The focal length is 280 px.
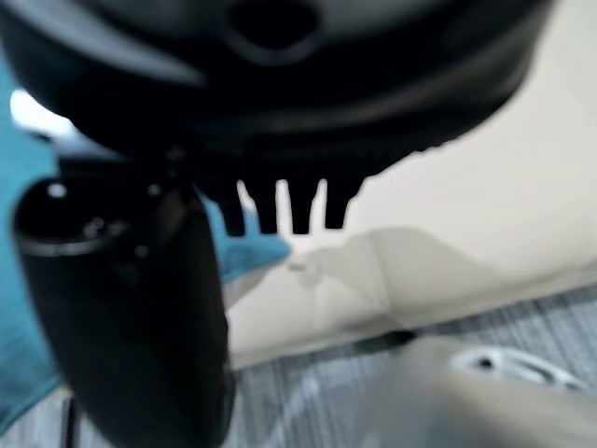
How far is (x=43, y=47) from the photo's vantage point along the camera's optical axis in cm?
4.1

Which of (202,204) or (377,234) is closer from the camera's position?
(202,204)

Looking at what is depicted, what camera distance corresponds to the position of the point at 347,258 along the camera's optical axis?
0.765 ft

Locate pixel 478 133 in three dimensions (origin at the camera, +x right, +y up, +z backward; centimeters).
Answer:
(13.8, 7.6, -21.5)

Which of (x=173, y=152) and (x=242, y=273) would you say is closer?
(x=173, y=152)

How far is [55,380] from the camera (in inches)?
7.55

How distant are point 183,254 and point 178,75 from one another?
1.48 inches

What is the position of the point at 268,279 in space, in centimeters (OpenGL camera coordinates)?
(-2.7, -4.2, -25.4)

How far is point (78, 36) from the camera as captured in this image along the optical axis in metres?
0.040

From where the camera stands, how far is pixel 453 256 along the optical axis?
8.49 inches

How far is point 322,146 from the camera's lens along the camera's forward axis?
0.199 feet

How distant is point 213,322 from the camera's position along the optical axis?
0.078m

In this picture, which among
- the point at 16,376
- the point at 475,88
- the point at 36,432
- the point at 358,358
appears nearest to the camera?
the point at 475,88

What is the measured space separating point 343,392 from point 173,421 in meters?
0.598

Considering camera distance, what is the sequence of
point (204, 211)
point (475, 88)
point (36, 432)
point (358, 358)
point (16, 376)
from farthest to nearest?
point (36, 432)
point (358, 358)
point (16, 376)
point (204, 211)
point (475, 88)

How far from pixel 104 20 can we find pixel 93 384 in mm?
73

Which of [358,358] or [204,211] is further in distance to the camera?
[358,358]

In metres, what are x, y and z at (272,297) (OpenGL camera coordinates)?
(-0.023, -0.058, -0.255)

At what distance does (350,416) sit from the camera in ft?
1.868

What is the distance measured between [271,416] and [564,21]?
76.5 centimetres

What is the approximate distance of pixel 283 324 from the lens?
0.872 feet

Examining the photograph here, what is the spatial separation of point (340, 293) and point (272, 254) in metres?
0.068

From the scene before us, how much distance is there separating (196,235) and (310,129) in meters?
0.038
